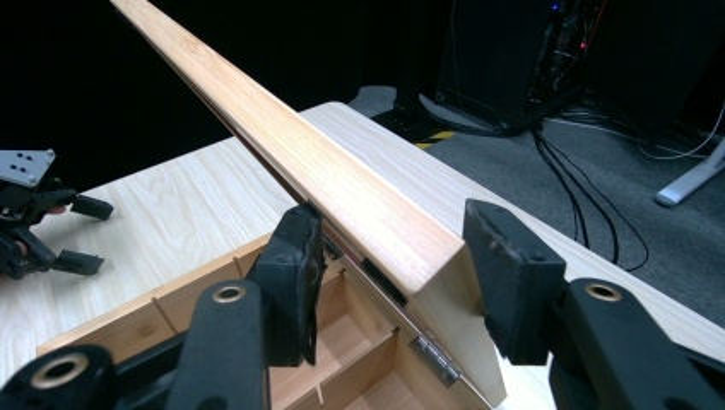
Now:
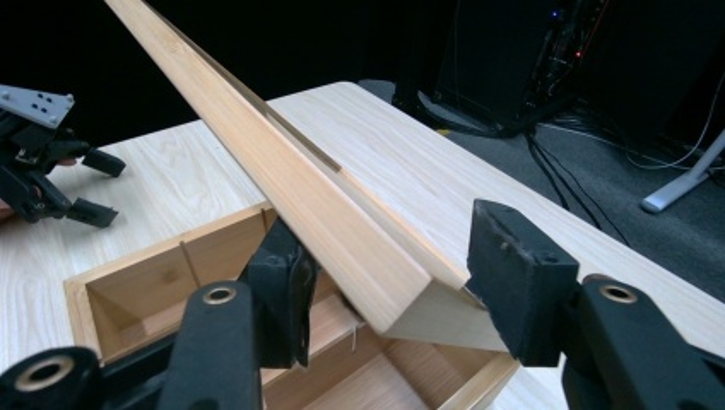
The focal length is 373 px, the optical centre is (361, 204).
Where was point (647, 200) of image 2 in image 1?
[661, 193]
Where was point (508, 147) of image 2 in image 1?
[515, 146]
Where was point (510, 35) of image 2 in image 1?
[509, 32]
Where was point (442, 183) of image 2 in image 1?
[427, 207]
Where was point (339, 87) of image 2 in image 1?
[327, 109]
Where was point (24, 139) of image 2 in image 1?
[6, 199]
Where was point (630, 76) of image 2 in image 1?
[637, 64]
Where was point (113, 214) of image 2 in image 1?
[99, 262]
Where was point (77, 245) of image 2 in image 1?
[65, 295]
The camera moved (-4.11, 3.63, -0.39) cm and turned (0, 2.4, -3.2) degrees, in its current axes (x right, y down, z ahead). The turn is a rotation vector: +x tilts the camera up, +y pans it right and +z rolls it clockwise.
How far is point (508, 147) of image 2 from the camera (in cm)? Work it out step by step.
Match in image 1: (515, 146)
Lens distortion: small
Without the rotation = (515, 146) rotated by (0, -2.4, 3.2) degrees = (500, 155)
Parallax in x = 500 - 508 = -8 px, too small to triangulate
Depth ≈ 170.2 cm
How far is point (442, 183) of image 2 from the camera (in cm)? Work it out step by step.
Match in image 1: (427, 207)
Lens distortion: small
Without the rotation = (427, 207) rotated by (0, -2.4, 3.2) degrees = (411, 210)
Parallax in x = 411 - 442 = -31 px
Pixels from centre = 411 - 361 = 50 px
Depth = (focal length * move right - pixels from centre * move ahead) / parallax = (373 * (-4.11) - 50 * (-0.39)) / (-31) = (-1533.03 - (-19.5)) / (-31) = -1513.53 / (-31) = 48.8 cm
